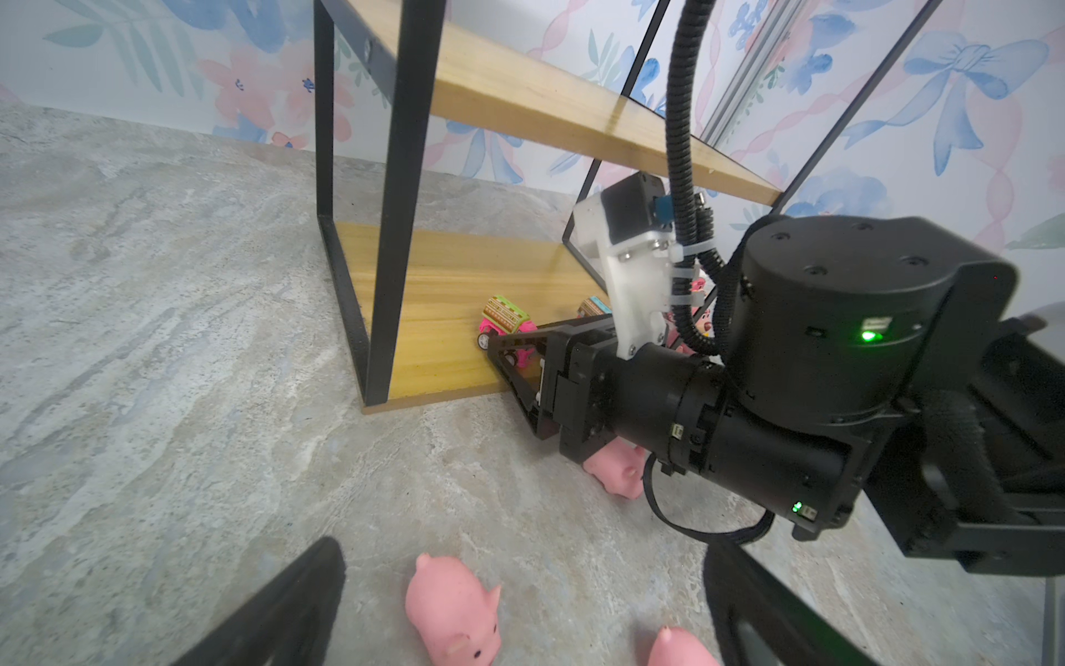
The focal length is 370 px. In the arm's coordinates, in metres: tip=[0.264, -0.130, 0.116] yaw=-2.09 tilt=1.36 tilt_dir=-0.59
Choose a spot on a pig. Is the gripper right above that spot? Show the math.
Pig: at (455, 611)
Where the gripper would land: (452, 653)
Error right in the picture ≈ 0.000 m
Error up in the picture ≈ 0.013 m
Picture right, in the arm's axes = (cos(yaw), sin(yaw)) = (cos(-2.09), sin(-2.09)) = (-0.496, -0.868)
Picture up, in the arm's axes = (-sin(yaw), cos(yaw)) = (0.868, -0.496)
Move = error right × picture right + error up × picture up = 0.000 × (-0.496, -0.868) + 0.013 × (0.868, -0.496) = (0.011, -0.006) m
Goal = tip + move = (0.264, -0.130) + (0.011, -0.006) = (0.275, -0.136) m
Length of the move = √(0.011² + (-0.006)²) = 0.013 m
Lined up (within 0.02 m)? 0.013 < 0.02, so yes
